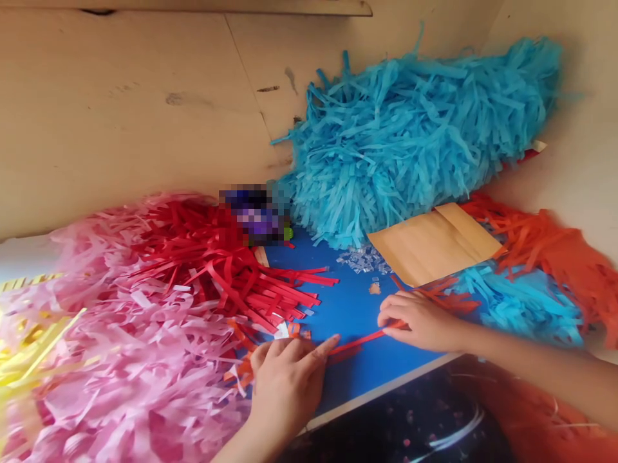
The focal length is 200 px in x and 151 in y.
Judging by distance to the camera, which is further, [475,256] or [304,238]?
[304,238]

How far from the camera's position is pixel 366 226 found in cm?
42.0

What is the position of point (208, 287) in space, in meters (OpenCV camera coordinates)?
(-0.171, 0.130, 0.402)

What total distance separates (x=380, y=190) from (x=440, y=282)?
0.26 metres

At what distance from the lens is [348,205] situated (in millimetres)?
403

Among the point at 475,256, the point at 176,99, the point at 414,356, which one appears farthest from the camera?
the point at 176,99

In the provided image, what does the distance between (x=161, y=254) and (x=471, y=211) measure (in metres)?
0.65

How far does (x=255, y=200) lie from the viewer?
21.19 inches

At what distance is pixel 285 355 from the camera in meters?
0.28

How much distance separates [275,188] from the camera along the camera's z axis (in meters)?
0.58

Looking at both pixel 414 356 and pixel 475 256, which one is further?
pixel 475 256

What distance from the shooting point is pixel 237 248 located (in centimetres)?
44.6

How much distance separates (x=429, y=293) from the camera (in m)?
0.32

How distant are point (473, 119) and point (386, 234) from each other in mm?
306

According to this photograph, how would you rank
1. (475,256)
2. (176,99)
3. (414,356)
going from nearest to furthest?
(414,356), (475,256), (176,99)

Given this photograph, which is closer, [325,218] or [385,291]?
[385,291]

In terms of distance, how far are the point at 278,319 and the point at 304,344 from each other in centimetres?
7.5

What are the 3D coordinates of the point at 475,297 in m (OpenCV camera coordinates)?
(0.294, 0.156, 0.310)

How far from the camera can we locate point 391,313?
28.5cm

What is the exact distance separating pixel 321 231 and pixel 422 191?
0.791 feet

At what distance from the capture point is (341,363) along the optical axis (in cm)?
29.1

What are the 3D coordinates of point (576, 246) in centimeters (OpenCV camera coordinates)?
(51.2, 4.0, 29.6)

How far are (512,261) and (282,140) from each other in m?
0.58
